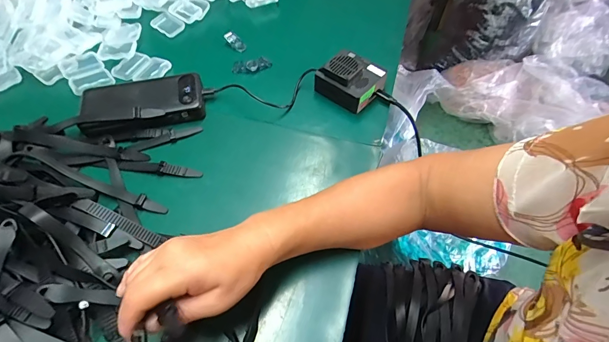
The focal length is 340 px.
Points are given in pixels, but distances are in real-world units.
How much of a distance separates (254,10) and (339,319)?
531mm

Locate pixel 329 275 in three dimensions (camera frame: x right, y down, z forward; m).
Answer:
(0.025, 0.107, 0.350)

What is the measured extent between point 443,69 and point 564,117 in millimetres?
480

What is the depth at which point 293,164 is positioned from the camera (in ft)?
1.418

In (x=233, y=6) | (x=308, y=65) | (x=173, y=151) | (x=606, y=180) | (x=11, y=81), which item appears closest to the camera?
(x=606, y=180)

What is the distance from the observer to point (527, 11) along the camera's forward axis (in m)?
1.302

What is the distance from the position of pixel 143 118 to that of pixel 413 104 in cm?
98.6

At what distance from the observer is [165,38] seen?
1.887ft

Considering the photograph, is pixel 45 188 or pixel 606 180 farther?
pixel 45 188

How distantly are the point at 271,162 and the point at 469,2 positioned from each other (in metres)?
1.301

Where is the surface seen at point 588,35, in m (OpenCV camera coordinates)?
(1.114, -0.530, 1.345)

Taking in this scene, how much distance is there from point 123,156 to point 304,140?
0.226 m

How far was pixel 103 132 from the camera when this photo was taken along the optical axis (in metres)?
0.448

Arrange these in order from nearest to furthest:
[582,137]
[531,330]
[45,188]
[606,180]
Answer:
[606,180], [582,137], [531,330], [45,188]

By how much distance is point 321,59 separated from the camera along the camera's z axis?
3.672 feet

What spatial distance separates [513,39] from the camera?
1.337 m

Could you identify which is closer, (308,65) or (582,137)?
(582,137)

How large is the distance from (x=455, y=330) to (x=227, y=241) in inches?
12.75

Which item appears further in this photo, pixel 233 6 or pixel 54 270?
pixel 233 6

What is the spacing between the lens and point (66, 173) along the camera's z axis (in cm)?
39.8

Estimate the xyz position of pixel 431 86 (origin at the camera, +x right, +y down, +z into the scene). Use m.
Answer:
(0.441, -0.295, 1.199)

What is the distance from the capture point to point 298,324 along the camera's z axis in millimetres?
325

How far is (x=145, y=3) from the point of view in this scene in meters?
0.598
